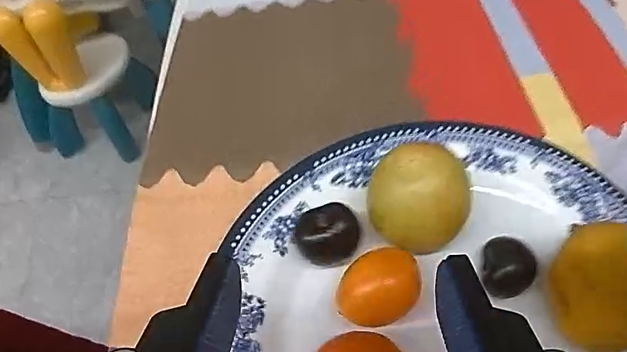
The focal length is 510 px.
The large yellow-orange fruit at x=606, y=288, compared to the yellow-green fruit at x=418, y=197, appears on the right side in the image.
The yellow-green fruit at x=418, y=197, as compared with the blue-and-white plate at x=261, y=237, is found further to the right in the image.
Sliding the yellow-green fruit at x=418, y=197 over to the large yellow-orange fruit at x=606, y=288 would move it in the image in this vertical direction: down.
